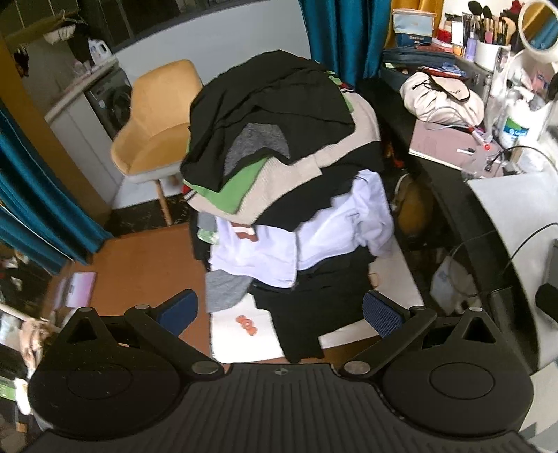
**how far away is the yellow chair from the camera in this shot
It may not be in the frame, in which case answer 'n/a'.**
125.0 cm.

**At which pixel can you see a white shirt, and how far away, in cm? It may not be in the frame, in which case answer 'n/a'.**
(279, 251), 57.2 cm

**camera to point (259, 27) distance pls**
165.2 cm.

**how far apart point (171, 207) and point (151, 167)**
45.4 cm.

